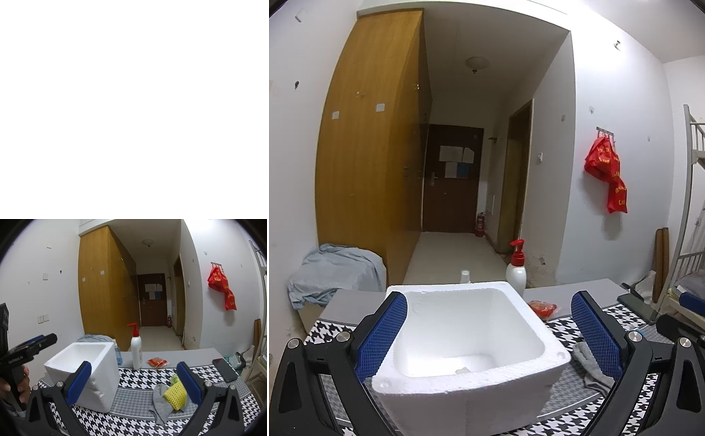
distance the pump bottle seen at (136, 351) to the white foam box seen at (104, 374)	19.1 cm
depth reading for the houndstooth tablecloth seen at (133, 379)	37.2 cm
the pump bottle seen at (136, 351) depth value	40.2 cm
